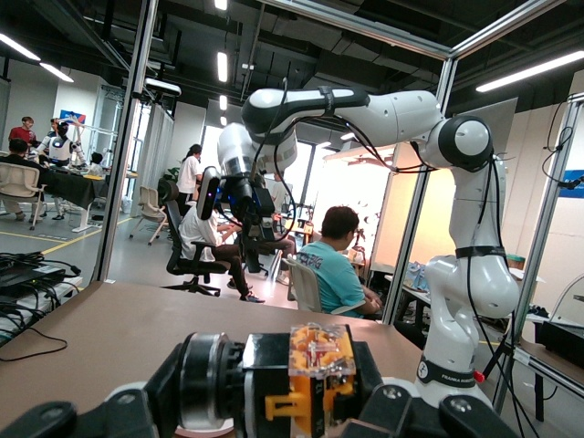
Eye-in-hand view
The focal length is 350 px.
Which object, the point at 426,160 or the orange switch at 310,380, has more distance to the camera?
the point at 426,160
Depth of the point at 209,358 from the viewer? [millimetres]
approx. 127 mm
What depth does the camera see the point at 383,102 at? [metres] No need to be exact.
approx. 0.75 m
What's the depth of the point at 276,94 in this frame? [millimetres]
approx. 687 mm
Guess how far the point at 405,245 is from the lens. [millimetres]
approx. 1512 mm
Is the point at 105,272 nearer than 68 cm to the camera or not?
no
